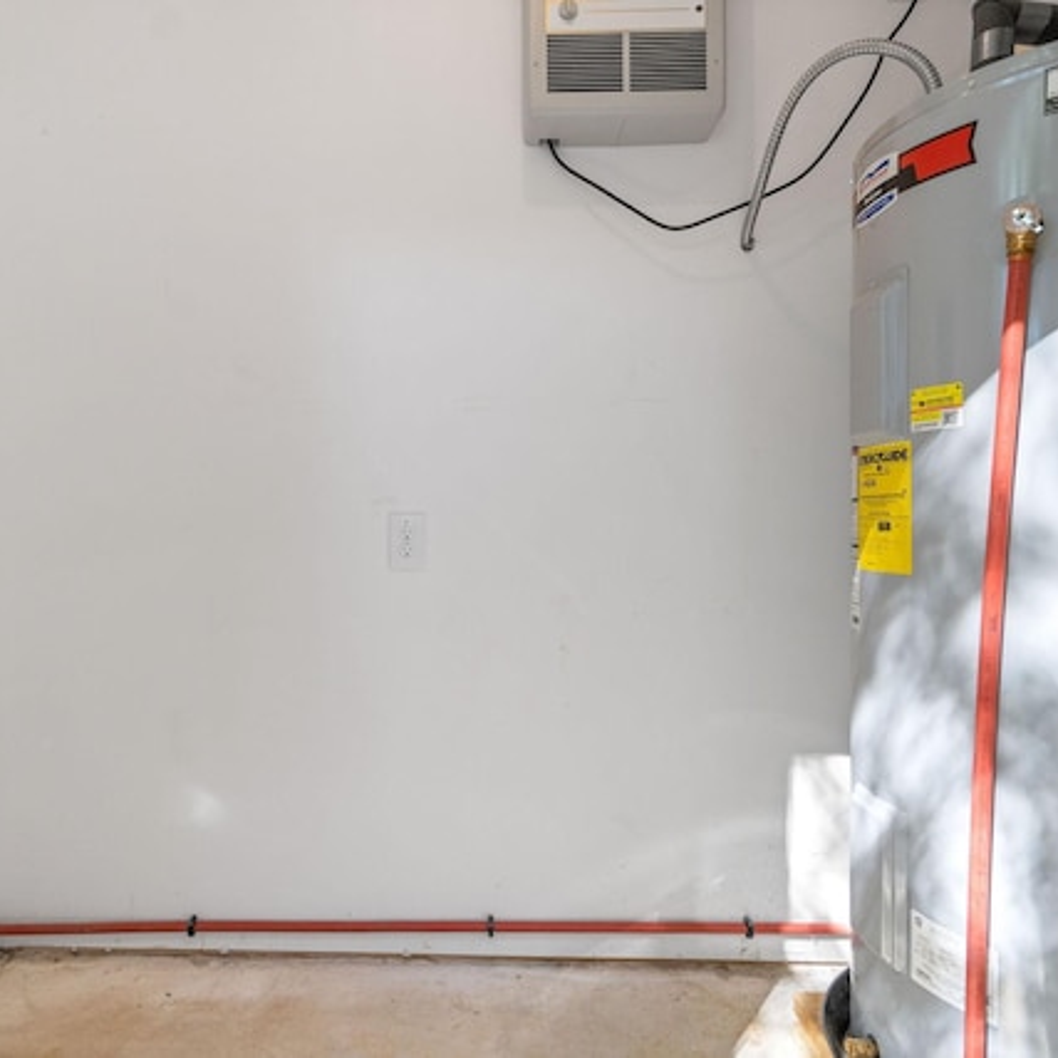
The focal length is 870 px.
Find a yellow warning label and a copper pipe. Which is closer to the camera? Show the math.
Yellow warning label: at (885, 509), depth: about 129.4 cm
Copper pipe: at (410, 925), depth: about 182.7 cm
Compare the depths: 129.4 < 182.7
Closer to the camera: yellow warning label
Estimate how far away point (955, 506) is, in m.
1.19
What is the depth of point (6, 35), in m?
1.87
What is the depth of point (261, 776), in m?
1.87
